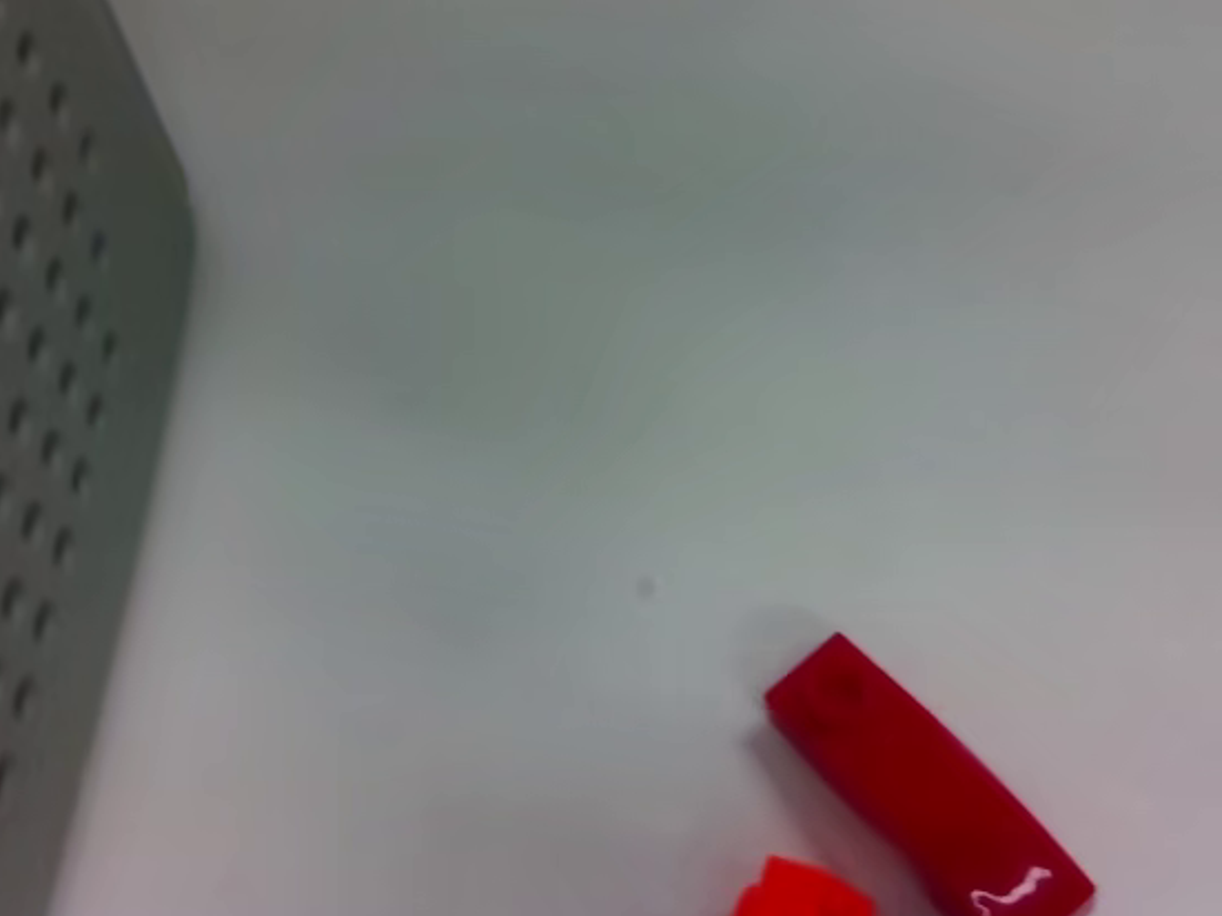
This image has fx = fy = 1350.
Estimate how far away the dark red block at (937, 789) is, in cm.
18.5
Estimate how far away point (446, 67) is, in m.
0.261
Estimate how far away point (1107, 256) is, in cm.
23.2
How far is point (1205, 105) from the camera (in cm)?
24.2
